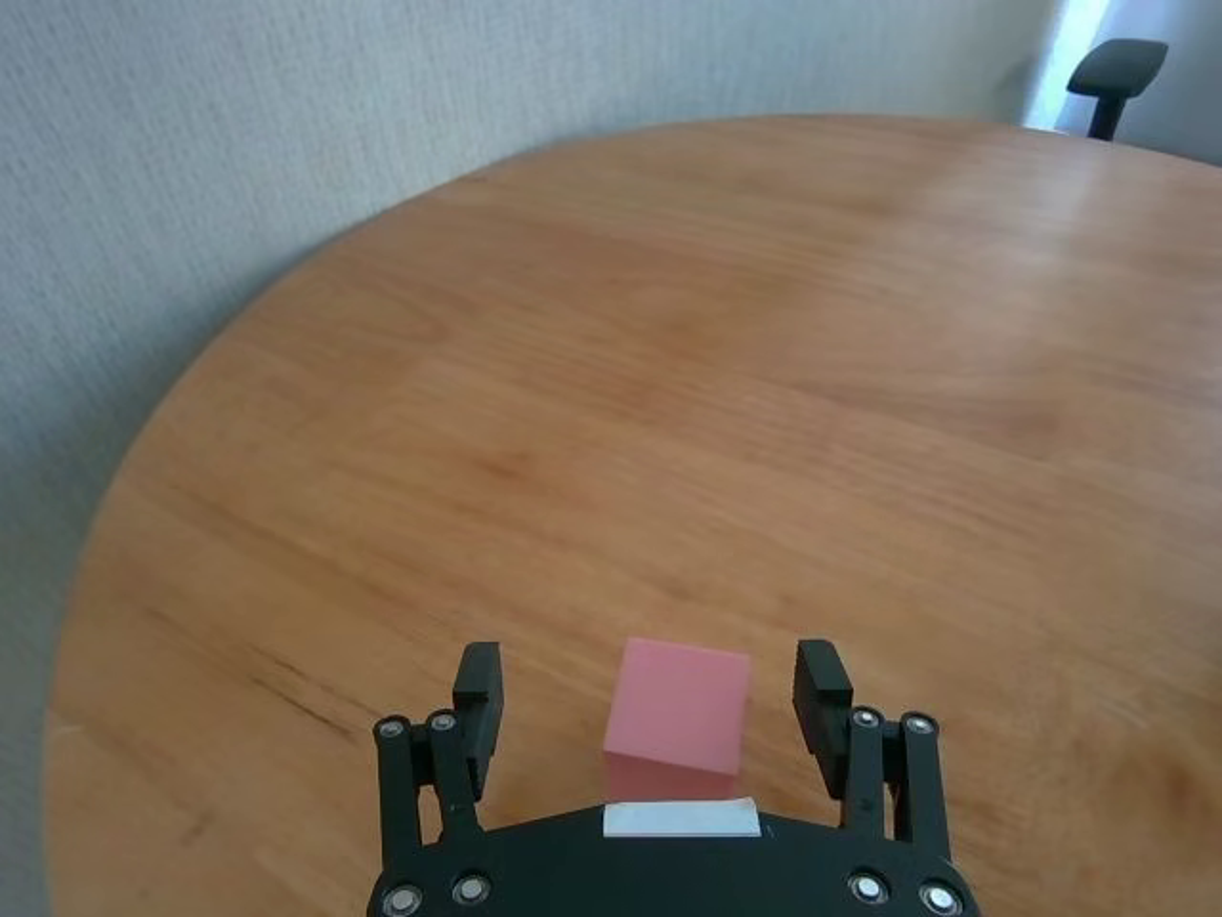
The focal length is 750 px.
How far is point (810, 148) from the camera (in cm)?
45.8
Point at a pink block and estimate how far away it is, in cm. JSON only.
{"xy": [673, 746], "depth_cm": 16.4}
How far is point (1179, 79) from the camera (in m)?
1.07
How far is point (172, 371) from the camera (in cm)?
37.9
